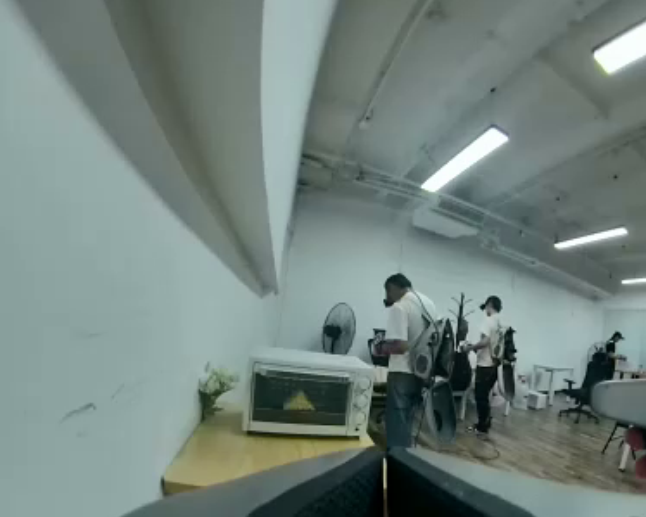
### Please report the distance between the lens and the spot at pixel (615, 284). Use feet.
12.6 feet

### Please report the distance between the lens and the spot at pixel (316, 329). Use feet.
11.6 feet

### Please report the distance between the lens and the spot at pixel (550, 267). Use feet.
12.6 feet

